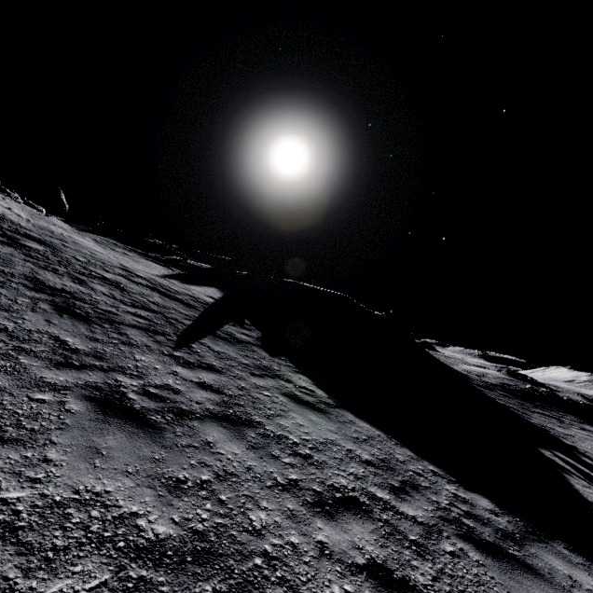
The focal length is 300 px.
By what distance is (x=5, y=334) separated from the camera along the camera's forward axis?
5.04m

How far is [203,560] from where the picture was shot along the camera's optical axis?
8.77 ft

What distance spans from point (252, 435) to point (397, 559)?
2.54 metres

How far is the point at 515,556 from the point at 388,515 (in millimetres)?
2146

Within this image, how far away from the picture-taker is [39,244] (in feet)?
43.5

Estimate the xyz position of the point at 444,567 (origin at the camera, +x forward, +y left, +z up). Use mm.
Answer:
(3743, -1855, -3409)

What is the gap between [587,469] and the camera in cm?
1201

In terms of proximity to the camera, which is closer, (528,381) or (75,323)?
(75,323)

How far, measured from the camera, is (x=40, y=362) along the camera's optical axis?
4.65 m

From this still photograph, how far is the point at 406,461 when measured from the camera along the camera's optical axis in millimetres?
6335

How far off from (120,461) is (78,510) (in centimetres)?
72

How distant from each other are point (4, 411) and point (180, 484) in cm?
220

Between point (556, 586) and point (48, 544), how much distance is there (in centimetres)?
628

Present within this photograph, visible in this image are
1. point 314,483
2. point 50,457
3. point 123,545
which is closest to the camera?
point 123,545

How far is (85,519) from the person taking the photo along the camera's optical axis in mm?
2619

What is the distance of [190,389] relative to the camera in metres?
5.70

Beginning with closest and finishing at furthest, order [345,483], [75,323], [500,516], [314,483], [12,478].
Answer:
1. [12,478]
2. [314,483]
3. [345,483]
4. [500,516]
5. [75,323]

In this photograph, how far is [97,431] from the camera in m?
3.70

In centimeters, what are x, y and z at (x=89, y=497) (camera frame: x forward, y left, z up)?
(283, 197, -191)

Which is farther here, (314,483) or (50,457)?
(314,483)

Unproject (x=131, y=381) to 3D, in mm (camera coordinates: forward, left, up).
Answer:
(5137, 2837, -1479)

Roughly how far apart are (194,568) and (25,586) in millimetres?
1170

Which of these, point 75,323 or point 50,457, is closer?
point 50,457
